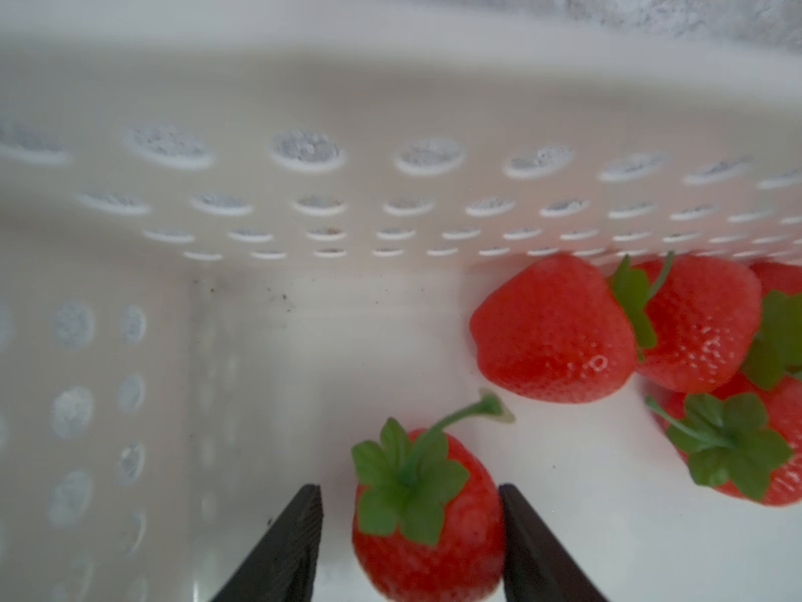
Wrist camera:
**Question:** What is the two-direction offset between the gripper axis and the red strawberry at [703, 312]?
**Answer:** 0.081 m right; 0.045 m up.

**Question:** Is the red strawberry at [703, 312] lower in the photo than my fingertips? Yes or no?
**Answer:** No.

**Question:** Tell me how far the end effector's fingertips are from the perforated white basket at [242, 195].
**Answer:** About 0.083 m.

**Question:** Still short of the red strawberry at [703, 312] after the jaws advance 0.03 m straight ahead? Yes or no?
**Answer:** No.

